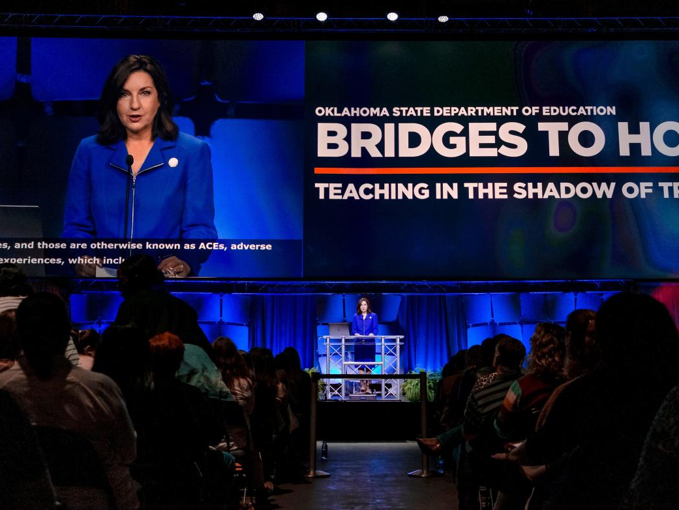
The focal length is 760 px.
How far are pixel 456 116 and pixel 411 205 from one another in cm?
112

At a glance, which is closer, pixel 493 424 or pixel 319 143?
pixel 493 424

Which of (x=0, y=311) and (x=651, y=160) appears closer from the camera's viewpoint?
(x=0, y=311)

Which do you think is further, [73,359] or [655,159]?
[655,159]

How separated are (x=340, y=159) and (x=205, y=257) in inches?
69.2

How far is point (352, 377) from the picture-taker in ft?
22.0

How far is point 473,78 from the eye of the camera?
8.21 meters

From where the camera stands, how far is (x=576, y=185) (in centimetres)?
796

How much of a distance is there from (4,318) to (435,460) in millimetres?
5703

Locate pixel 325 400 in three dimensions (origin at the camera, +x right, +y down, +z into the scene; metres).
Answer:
(-0.15, 1.63, 8.47)

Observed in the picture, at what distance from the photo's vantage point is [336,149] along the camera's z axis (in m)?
8.13

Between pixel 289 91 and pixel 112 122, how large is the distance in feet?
6.35

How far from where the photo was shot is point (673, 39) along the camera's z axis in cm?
816

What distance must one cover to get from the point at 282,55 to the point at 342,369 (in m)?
3.75

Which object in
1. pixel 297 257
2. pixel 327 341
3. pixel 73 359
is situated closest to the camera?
pixel 73 359

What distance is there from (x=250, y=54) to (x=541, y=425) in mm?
6967

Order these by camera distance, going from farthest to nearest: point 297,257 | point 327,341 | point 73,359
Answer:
point 327,341 → point 297,257 → point 73,359

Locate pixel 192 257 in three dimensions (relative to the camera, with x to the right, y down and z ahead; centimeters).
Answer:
(-153, 3, 788)

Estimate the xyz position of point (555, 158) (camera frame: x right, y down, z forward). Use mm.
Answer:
(2316, -1035, 8038)

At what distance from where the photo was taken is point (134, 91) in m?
8.32

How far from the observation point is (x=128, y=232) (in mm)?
7899

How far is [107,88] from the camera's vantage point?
8327 millimetres

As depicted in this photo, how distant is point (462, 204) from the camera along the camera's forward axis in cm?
795
